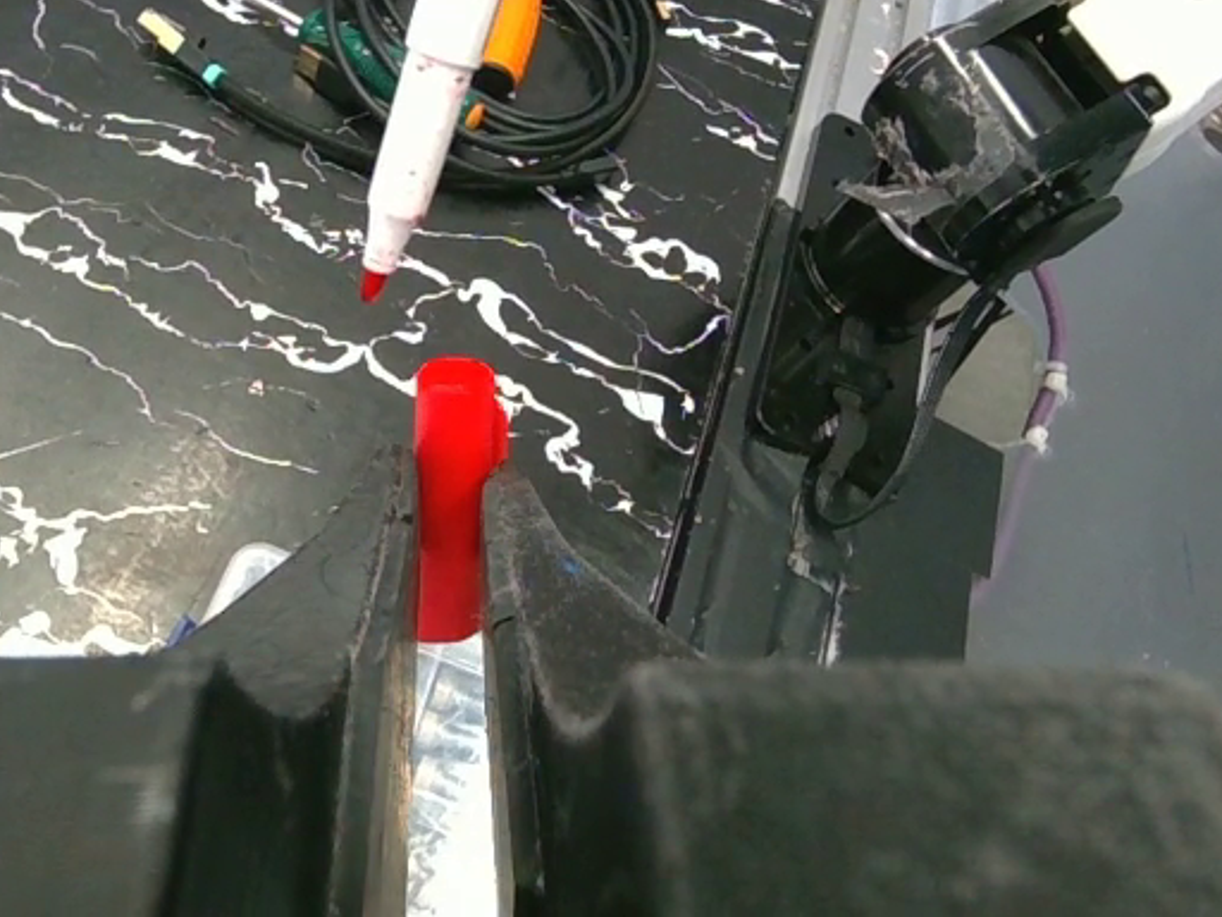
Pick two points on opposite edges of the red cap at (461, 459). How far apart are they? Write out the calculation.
True size ~ 3.9 cm
Endpoints: (461, 359), (461, 638)
Apparent size = 638 - 359 = 279 px
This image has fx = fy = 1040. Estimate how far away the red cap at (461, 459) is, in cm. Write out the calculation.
Depth = focal length * true size / apparent size = 1040 * 3.9 / 279 = 14.5 cm
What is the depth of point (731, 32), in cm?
54.2
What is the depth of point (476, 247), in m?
0.429
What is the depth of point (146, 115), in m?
0.420
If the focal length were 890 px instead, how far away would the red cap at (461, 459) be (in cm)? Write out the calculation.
Depth = focal length * true size / apparent size = 890 * 3.9 / 279 = 12.4 cm
